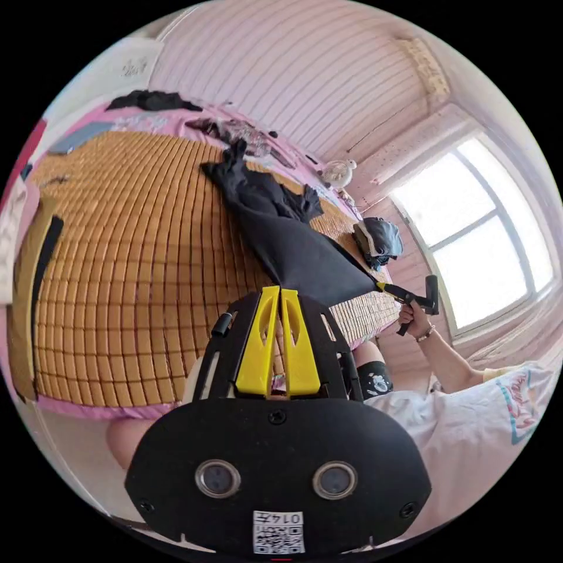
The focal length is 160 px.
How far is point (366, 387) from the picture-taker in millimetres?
420

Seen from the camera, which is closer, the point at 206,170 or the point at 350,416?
the point at 350,416

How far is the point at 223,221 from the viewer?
0.397 meters

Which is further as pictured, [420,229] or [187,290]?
[420,229]

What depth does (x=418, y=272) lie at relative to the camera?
1433mm

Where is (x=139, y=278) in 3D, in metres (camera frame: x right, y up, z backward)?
(-0.260, 0.015, -0.229)

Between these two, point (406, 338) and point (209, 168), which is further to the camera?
point (406, 338)

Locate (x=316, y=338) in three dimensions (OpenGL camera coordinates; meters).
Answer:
(0.017, -0.026, -0.081)

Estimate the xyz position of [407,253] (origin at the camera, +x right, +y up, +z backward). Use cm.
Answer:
(136.8, 37.0, -152.4)

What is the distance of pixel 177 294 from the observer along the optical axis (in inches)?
10.50

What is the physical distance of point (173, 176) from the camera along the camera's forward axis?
0.347 m

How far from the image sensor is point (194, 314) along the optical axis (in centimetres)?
27.4

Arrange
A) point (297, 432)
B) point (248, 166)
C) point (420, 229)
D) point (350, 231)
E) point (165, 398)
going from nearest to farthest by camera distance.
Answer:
point (297, 432), point (165, 398), point (248, 166), point (350, 231), point (420, 229)

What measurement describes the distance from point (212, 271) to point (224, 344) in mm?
286

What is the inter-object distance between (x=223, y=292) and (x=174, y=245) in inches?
5.79

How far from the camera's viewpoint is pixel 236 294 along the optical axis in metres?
0.342

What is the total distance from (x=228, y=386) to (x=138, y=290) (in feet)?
0.938

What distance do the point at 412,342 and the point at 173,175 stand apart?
237.2 cm

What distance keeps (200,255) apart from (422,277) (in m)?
1.973

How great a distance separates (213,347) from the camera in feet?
0.241

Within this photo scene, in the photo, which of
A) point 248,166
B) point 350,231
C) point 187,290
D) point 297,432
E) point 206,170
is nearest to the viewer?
point 297,432

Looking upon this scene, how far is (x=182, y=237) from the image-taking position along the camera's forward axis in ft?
1.022

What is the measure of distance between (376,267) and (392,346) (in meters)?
1.348
